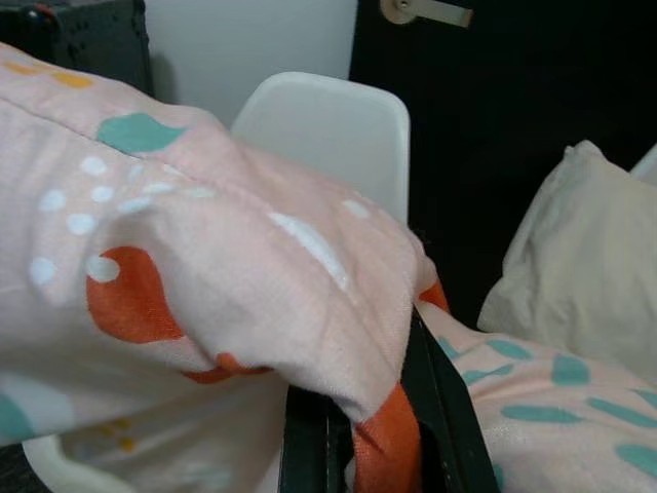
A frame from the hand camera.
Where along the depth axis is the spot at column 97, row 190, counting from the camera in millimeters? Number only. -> 77
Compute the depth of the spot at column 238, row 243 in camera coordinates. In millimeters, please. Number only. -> 64
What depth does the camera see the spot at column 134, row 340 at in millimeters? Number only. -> 71
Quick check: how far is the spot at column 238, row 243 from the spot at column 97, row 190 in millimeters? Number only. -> 34
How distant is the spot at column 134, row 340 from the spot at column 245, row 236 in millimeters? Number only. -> 27
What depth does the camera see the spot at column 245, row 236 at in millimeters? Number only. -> 65
